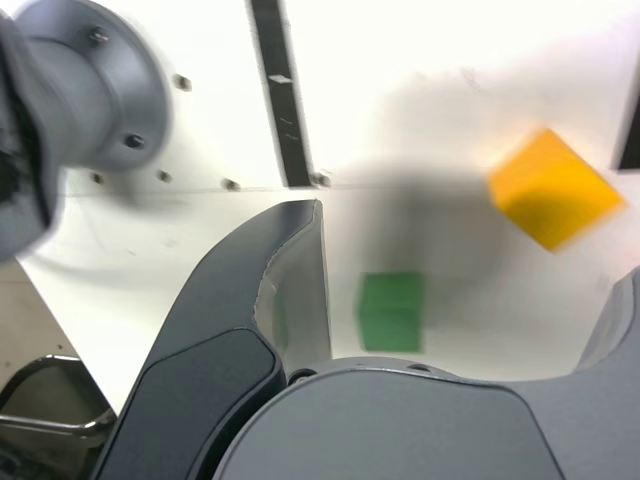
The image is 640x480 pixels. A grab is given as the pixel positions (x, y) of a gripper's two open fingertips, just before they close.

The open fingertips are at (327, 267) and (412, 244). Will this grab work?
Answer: No

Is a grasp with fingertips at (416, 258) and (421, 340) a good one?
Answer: Yes

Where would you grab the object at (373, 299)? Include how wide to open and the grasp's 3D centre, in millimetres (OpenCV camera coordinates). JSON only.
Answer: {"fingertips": [[348, 301], [438, 302]], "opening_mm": 63, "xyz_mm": [53, 44, 278]}

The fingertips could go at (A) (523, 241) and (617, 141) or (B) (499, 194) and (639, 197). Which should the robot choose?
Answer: A

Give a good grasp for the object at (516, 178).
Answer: [[481, 208], [577, 117]]

